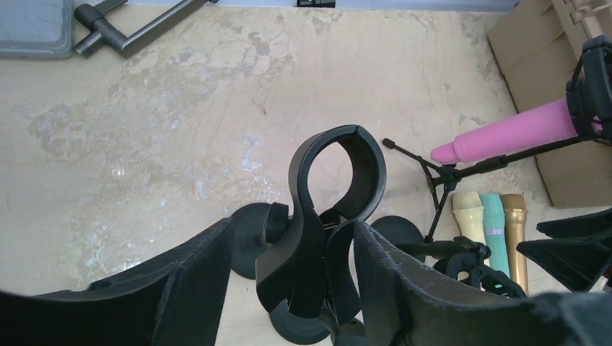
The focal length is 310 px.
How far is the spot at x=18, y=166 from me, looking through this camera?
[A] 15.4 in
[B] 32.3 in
[A] 15.4 in
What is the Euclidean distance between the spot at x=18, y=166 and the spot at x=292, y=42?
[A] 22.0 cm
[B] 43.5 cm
[B] 43.5 cm
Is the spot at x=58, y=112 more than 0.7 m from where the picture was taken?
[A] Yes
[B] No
[B] No
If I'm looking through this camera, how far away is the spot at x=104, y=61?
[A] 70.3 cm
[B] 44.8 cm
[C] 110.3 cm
[B] 44.8 cm
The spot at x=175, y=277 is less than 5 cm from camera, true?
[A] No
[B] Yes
[A] No
